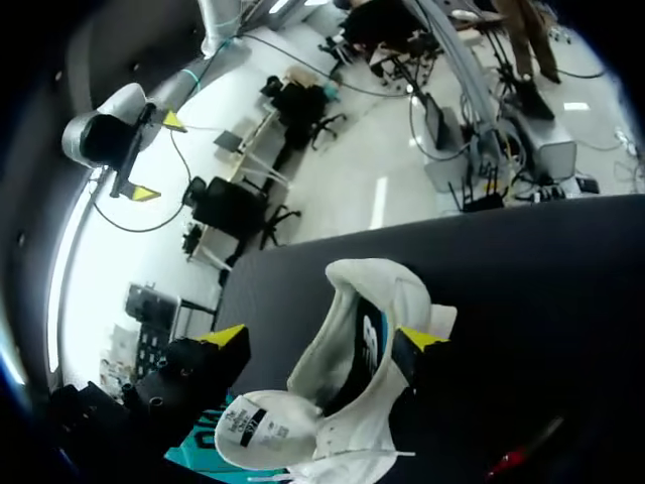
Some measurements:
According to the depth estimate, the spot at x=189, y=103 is 2.39 metres from the camera.
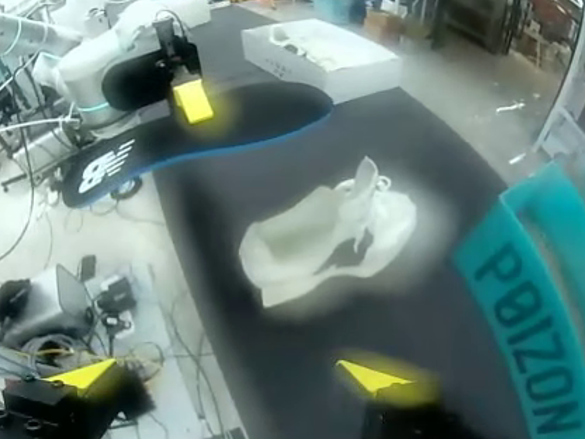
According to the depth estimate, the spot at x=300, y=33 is 0.81 metres from the camera.
